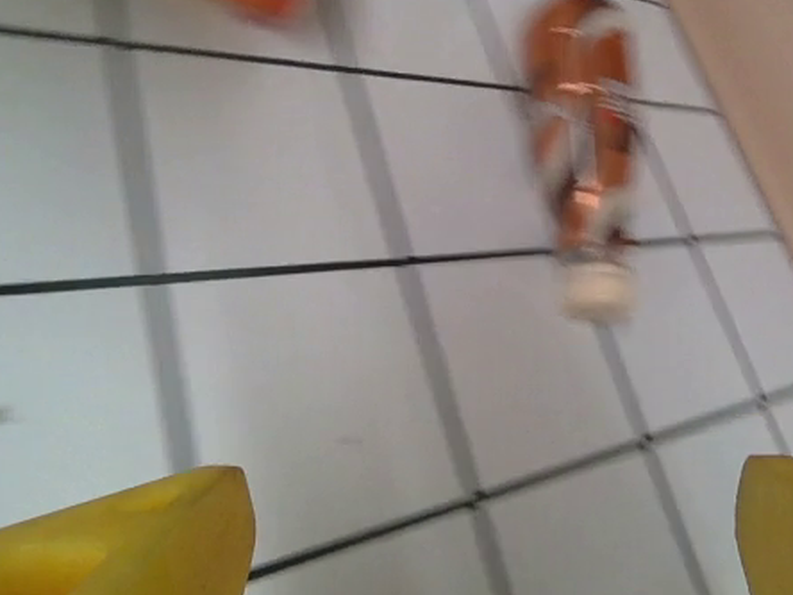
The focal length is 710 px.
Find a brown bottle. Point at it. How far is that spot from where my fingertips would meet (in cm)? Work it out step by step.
Where the fingertips would meet: at (492, 498), depth ≈ 9.3 cm
Brown bottle: at (581, 124), depth ≈ 33.5 cm
Forward = object depth - fingertip depth = 33.5 - 9.3 = 24.2 cm
Right of the fingertips ≈ 4.8 cm
Down from the fingertips ≈ -8.8 cm
Distance = √(forward² + right² + down²) = √(24.2² + 4.8² + (-8.8)²) = 26.2 cm
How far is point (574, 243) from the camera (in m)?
0.326
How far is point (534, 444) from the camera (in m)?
0.293
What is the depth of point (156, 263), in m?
0.241
